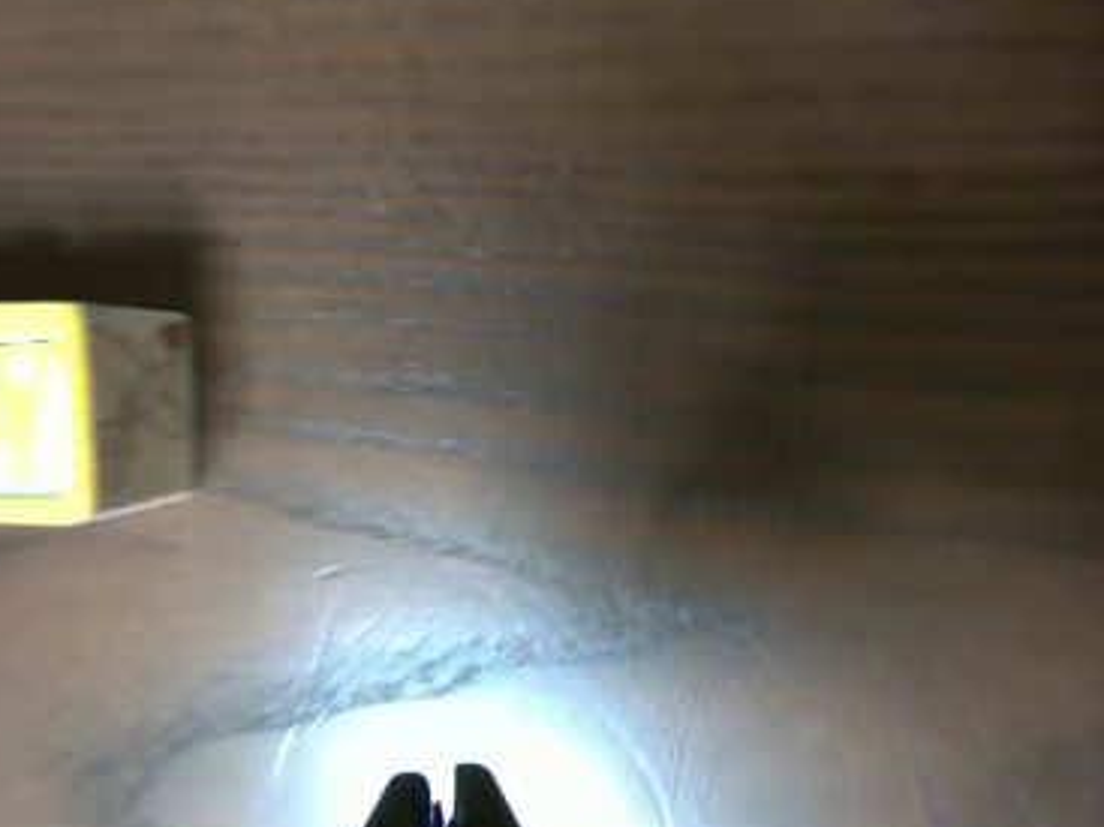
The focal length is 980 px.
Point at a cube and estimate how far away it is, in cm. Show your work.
Pixel: (49, 383)
Opposite edges: (48, 305), (48, 524)
Size in pixels = 524 - 305 = 219 px
Physical size ~ 2.9 cm
Distance from the camera = focal length * physical size / size in pixels = 980 * 2.9 / 219 = 13.0 cm
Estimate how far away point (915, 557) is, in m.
0.131
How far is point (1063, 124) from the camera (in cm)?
12.1
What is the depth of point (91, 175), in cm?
15.5
